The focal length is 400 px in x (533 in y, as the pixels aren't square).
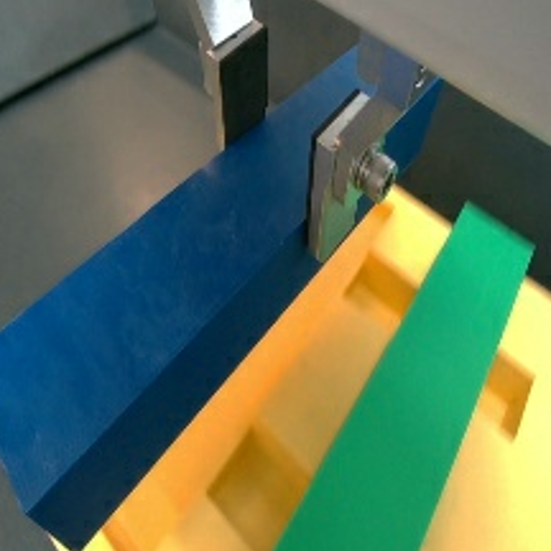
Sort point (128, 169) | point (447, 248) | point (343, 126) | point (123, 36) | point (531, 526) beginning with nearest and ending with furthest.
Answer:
point (343, 126), point (531, 526), point (447, 248), point (128, 169), point (123, 36)

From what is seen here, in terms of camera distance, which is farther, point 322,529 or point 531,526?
point 531,526

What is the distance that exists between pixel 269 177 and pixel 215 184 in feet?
0.06

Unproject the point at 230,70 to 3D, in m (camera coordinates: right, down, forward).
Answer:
(-0.015, -0.050, 0.128)

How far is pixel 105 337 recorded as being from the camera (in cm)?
10.3

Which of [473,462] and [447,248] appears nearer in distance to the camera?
[473,462]

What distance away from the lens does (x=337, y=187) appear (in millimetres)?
114

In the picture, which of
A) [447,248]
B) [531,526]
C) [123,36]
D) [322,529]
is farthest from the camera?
[123,36]

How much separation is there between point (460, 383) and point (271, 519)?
9.3 cm

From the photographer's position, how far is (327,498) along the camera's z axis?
0.448ft

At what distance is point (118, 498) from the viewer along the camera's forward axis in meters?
0.11

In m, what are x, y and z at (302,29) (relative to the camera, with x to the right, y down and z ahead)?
(0.023, -0.162, 0.349)

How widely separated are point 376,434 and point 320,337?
0.06 m

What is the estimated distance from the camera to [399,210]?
25.1cm

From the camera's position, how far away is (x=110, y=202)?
303 mm

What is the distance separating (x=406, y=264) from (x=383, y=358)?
0.252ft

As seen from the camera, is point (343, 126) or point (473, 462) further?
point (473, 462)

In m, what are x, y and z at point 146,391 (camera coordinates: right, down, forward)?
(-0.032, 0.022, 0.098)

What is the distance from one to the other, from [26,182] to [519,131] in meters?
0.36

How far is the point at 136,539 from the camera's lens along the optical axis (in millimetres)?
151

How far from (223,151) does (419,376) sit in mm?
102

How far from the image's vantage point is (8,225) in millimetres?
282

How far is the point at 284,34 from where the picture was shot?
360 millimetres
